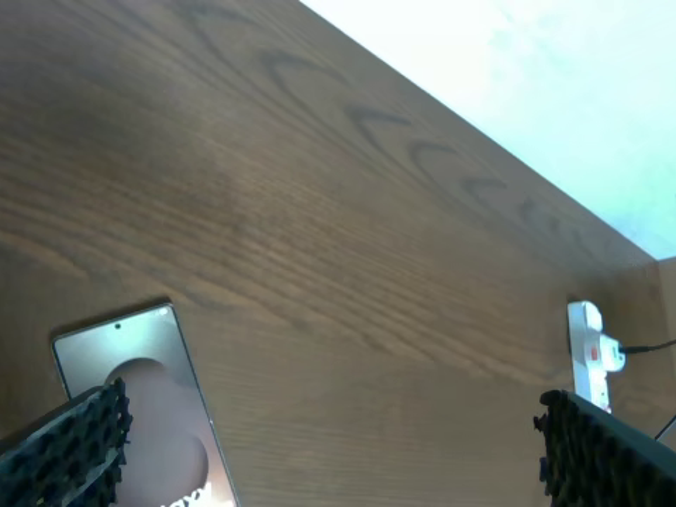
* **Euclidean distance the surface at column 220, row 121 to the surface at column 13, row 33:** 15.2 cm
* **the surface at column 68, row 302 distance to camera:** 29.6 cm
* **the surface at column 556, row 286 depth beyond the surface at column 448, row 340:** 19.0 cm
